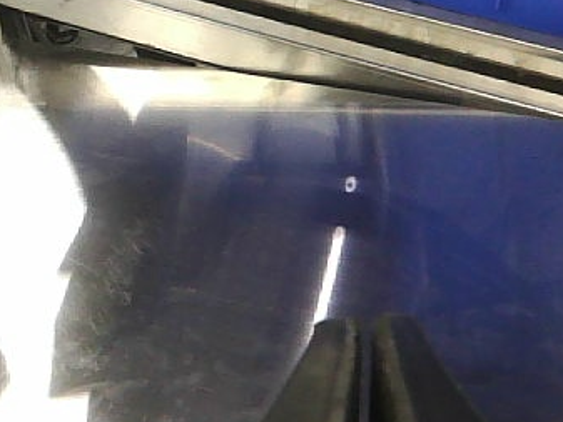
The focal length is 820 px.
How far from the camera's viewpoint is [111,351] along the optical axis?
1.483 feet

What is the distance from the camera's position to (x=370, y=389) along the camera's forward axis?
0.344 feet

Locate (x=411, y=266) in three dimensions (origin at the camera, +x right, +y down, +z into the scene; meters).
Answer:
(0.077, 0.033, 0.487)

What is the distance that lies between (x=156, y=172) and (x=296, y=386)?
1.636 ft

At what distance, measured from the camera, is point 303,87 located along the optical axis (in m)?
0.666

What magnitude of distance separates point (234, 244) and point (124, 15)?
11.49 inches

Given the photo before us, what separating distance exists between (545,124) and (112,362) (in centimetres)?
35.0

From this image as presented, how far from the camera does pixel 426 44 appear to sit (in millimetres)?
664

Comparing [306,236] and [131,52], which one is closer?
[306,236]

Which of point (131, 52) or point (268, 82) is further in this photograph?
point (131, 52)

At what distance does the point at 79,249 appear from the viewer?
0.523 metres

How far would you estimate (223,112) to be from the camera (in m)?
0.645

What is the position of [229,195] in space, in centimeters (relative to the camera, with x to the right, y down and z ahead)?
(-3.4, -1.0, 55.7)

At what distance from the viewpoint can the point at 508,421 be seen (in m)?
0.394

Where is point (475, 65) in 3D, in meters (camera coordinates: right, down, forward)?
(0.156, -0.118, 0.654)

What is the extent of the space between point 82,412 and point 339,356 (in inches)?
13.56

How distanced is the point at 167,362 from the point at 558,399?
0.199m

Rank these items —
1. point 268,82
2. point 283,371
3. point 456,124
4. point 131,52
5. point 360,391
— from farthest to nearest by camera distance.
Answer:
point 131,52 → point 268,82 → point 456,124 → point 283,371 → point 360,391

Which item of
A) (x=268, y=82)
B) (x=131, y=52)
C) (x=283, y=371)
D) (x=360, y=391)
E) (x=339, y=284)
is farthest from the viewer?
(x=131, y=52)

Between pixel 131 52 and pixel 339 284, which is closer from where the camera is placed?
pixel 339 284

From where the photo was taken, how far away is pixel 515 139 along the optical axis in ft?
1.917

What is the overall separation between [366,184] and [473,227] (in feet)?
0.271

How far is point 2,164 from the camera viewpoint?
1.994ft
